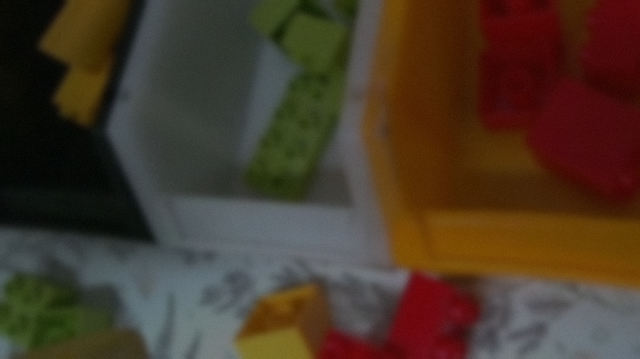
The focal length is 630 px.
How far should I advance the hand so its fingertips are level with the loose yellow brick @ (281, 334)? About 0.125 m.
